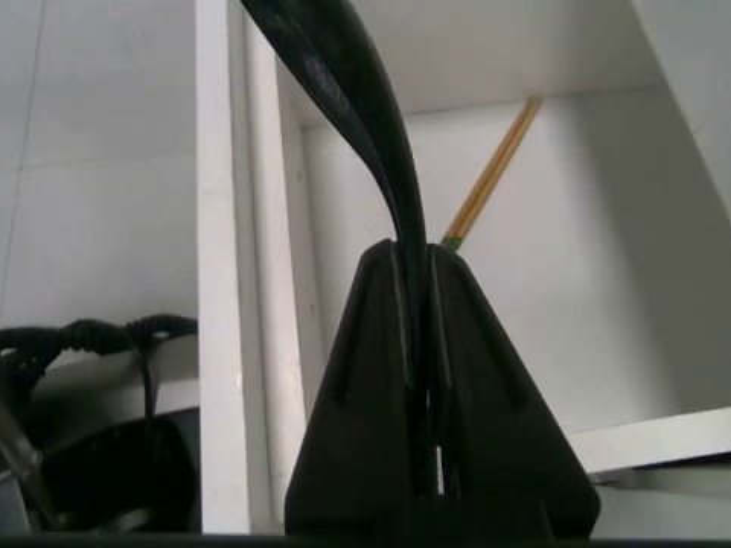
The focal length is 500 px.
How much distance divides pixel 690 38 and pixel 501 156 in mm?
232

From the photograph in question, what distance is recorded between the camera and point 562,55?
0.399m

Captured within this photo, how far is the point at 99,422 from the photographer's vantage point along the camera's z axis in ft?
1.702

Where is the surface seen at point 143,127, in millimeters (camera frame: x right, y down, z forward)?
(-419, -278, 946)

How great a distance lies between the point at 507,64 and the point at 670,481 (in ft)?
1.048

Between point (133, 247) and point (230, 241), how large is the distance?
2.333ft

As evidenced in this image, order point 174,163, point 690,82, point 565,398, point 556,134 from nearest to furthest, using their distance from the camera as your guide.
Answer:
point 690,82, point 565,398, point 556,134, point 174,163

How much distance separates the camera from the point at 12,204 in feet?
2.973

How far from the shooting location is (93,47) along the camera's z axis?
1022 mm

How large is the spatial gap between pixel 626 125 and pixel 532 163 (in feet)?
0.334

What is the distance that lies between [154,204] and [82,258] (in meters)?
0.149

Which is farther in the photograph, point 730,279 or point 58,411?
point 58,411

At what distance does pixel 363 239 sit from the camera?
424 millimetres

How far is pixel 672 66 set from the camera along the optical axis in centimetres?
23.8

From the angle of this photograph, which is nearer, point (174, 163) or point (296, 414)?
point (296, 414)

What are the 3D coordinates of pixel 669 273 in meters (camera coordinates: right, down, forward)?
(0.257, -0.001, 0.415)

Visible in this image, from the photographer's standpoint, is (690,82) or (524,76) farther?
(524,76)

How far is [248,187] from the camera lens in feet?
0.864

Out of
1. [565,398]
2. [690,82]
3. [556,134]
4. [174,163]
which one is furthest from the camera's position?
[174,163]

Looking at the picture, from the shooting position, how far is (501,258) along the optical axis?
1.384 ft

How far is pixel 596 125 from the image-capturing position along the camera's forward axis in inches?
18.47

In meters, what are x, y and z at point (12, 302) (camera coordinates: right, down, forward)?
(-0.591, 0.047, 0.840)

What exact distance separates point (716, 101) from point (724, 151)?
0.074 ft
